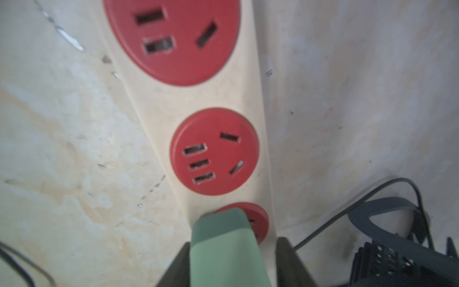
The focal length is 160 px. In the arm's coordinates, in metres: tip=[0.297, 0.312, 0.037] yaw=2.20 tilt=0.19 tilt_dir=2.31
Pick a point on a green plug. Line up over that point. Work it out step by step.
Green plug: at (223, 248)
Going straight down, the gripper lands at: (221, 210)
Error right in the picture: about -0.006 m
Error up in the picture: about 0.026 m (measured parallel to the ground, though from here the point appears below the landing spot)
Picture right, in the arm's axes = (cos(yaw), sin(yaw)) = (cos(2.20), sin(2.20)) = (-0.589, 0.808)
Picture up, in the arm's axes = (-sin(yaw), cos(yaw)) = (-0.808, -0.589)
Move = error right * picture right + error up * picture up = -0.006 * (-0.589, 0.808) + 0.026 * (-0.808, -0.589) = (-0.017, -0.020) m
Goal = tip + move = (0.297, 0.312) + (-0.017, -0.020) = (0.280, 0.292) m
Distance to move = sqrt((-0.017)^2 + (-0.020)^2) = 0.026 m
Lined up before moving (within 0.02 m)? 0.026 >= 0.02, so no
